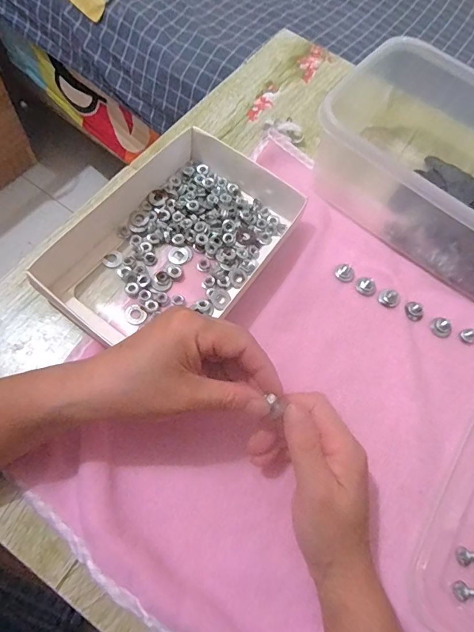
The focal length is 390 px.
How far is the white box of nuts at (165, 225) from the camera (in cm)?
34.8
